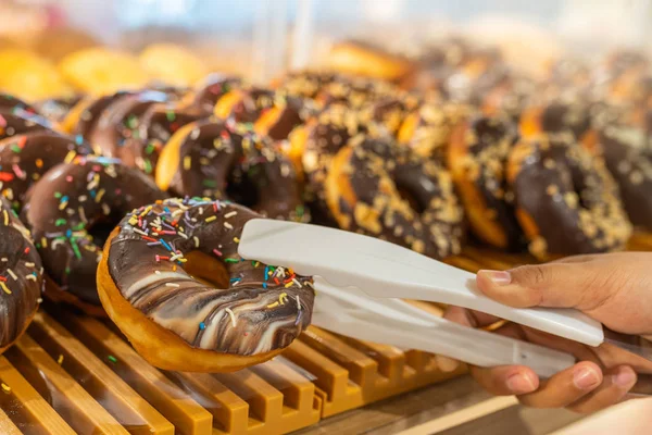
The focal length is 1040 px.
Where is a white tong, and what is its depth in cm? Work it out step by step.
Location: (404, 274)
Opposite edges: (241, 238), (600, 343)
Apparent size = sqrt((600 - 241)**2 + (343 - 238)**2) = 374 px
True size ~ 16.0 cm
Depth = focal length * true size / apparent size = 1040 * 16.0 / 374 = 44.5 cm
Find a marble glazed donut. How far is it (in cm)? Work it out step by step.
Location: (193, 303)
Opposite edges: (107, 245), (298, 334)
Apparent size = sqrt((298 - 107)**2 + (334 - 245)**2) = 211 px
True size ~ 8.6 cm
Depth = focal length * true size / apparent size = 1040 * 8.6 / 211 = 42.4 cm
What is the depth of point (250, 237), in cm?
44.8
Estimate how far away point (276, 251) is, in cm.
43.4
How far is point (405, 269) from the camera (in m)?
0.431
